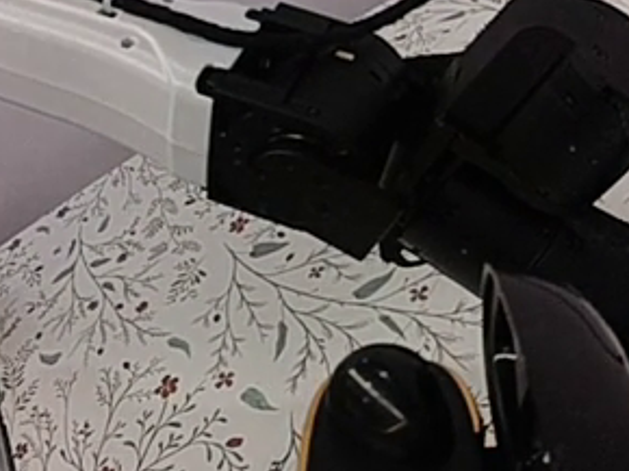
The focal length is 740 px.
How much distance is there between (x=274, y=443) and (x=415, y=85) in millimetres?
238

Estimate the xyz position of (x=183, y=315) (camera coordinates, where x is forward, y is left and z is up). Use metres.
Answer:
(0.552, 0.099, -0.061)

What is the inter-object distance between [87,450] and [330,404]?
44.3 cm

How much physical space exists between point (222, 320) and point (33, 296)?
0.766 ft

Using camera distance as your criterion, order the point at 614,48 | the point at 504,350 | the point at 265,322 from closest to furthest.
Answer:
the point at 504,350 → the point at 614,48 → the point at 265,322

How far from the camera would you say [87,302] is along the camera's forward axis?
61.4 cm

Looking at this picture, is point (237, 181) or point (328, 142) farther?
point (237, 181)

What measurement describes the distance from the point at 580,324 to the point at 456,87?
0.177m

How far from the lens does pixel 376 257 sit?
518 mm

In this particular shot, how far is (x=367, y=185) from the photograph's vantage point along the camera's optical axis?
10.33 inches

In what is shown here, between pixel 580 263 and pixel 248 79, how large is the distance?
144mm

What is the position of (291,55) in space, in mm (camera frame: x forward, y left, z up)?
(276, 9, 68)

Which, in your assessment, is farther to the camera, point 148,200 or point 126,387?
point 148,200

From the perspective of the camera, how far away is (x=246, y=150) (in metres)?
0.269

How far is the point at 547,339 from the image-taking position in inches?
3.22

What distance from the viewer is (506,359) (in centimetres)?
8.7

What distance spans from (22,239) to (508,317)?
2.433 ft

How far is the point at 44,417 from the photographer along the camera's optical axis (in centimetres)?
52.5

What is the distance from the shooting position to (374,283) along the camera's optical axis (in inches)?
19.70

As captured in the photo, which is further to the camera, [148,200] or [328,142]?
[148,200]

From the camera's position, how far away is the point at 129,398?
507 millimetres

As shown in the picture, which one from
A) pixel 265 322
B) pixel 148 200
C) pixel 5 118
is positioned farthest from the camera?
pixel 5 118

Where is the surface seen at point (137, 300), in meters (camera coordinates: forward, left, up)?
(0.589, 0.144, -0.053)
